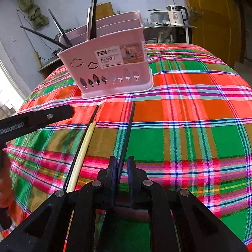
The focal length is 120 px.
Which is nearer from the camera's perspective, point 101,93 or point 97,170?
point 97,170

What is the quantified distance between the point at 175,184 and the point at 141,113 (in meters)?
0.104

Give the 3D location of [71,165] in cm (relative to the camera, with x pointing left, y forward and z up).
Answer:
(7.2, 14.0, -5.2)

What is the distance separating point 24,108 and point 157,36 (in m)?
1.609

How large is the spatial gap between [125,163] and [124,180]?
0.064 feet

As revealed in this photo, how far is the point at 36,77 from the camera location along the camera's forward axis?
1041 millimetres

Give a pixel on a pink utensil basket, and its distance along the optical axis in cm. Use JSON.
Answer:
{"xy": [110, 67], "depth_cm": 17.6}

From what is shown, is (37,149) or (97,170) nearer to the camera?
(97,170)

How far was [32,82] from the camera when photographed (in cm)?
100.6

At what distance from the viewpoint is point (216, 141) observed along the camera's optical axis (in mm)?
111

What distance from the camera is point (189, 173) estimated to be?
4.03 inches

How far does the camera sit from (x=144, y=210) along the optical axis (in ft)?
0.299

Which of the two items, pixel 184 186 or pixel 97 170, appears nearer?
pixel 184 186

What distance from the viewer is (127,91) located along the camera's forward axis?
0.675 feet

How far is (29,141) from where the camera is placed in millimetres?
196

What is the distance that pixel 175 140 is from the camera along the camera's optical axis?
5.12 inches

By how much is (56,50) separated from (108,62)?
136.7 centimetres

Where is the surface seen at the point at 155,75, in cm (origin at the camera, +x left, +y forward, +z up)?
(-6.1, 22.2, 10.3)
